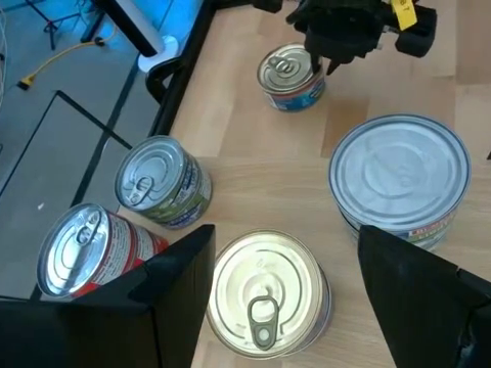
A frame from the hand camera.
Hey, quick question: would the blue-and-red-labelled tin located at 293,85 be too wide for the gripper if the fingers open to 140 millimeters?
Answer:
no
The silver lid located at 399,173 is the goal: which vertical direction on screen gets the blue-and-red-labelled tin located at 293,85 there?
Answer:
down
Is the silver lid over 40 millimeters across?
Answer:
yes
Looking at the picture, would you say the silver lid is left or right of the blue-and-red-labelled tin located at 293,85?
Answer:
right
If the blue-and-red-labelled tin located at 293,85 were pushed to the silver lid, would it move closer to the viewer or farther from the viewer?
Answer:
closer
